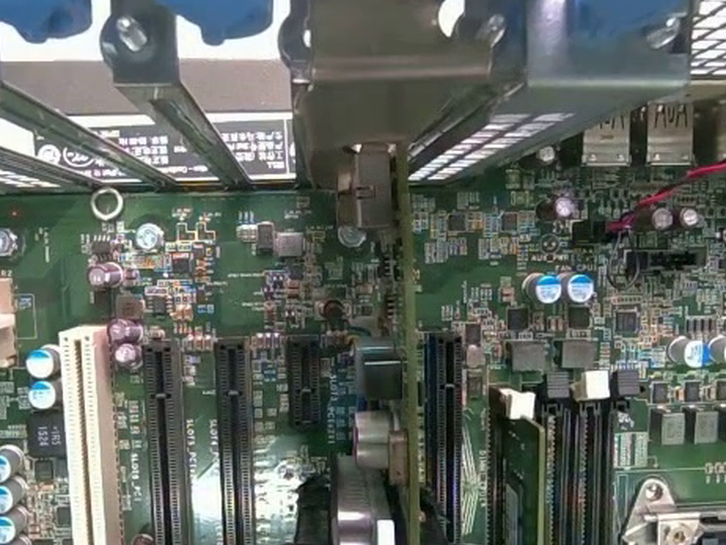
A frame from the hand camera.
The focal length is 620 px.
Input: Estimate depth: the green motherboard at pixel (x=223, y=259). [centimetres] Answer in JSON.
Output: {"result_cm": 17.7}
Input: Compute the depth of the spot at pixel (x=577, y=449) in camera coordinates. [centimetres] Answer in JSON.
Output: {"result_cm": 18.6}
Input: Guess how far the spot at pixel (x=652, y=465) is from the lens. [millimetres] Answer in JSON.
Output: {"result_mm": 192}
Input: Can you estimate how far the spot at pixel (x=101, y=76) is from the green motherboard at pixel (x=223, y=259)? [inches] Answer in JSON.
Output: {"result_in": 2.5}
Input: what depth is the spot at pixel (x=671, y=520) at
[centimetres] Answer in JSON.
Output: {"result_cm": 18.9}
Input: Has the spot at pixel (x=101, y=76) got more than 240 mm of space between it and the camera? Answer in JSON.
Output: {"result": false}
